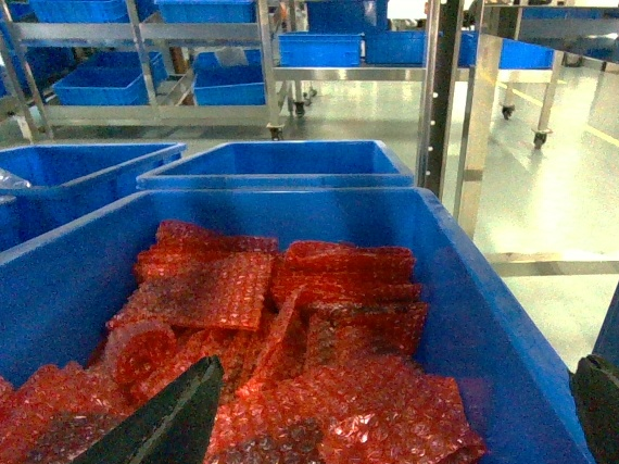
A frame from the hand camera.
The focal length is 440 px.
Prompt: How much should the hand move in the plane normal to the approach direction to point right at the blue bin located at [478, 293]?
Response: 6.4 cm to the right, then 7.5 cm down.

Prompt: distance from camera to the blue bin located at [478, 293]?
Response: 26.3 cm.

